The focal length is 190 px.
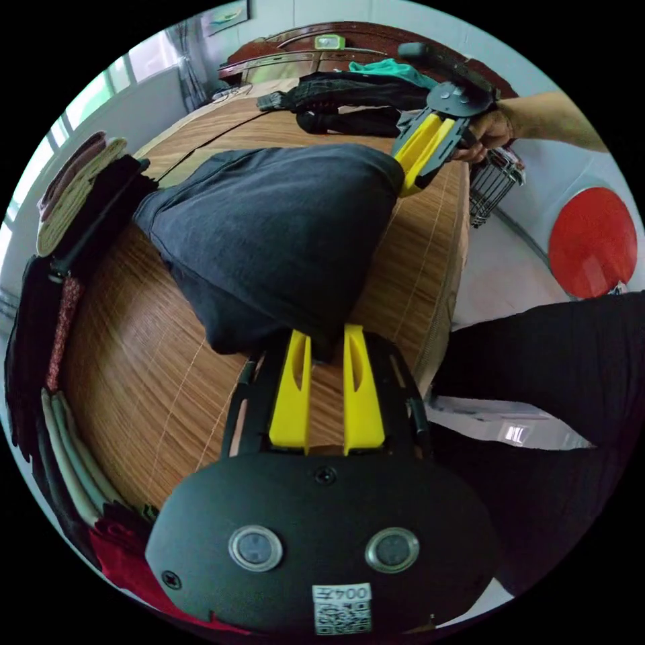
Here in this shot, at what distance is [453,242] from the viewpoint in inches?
11.72

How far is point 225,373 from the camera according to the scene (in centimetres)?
24.0

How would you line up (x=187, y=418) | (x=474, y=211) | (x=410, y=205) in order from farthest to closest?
(x=474, y=211) > (x=410, y=205) > (x=187, y=418)

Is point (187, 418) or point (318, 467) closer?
point (318, 467)

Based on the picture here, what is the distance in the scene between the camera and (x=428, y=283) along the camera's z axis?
274 mm

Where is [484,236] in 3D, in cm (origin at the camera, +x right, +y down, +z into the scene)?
(133.2, -76.9, 113.9)

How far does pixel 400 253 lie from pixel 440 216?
0.161m

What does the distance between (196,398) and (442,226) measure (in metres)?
0.527

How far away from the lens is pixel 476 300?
99.3cm

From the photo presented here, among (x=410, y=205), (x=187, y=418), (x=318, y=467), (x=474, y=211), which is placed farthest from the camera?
(x=474, y=211)

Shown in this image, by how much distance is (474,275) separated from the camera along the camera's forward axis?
1.041 meters

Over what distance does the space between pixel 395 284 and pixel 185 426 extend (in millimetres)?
387

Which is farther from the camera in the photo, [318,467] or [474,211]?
[474,211]

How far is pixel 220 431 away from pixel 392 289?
322 mm

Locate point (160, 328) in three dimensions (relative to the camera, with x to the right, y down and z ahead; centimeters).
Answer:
(-28.1, 0.0, 25.3)

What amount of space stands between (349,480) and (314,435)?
20.0 centimetres

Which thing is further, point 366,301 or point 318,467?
point 366,301

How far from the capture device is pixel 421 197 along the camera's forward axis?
321mm

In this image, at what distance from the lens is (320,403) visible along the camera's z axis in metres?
0.230

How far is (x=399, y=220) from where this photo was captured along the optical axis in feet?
0.988

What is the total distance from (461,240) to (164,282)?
586mm

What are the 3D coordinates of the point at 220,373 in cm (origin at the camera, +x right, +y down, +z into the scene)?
(-14.8, 6.2, 24.0)

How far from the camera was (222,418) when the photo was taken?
0.740 feet
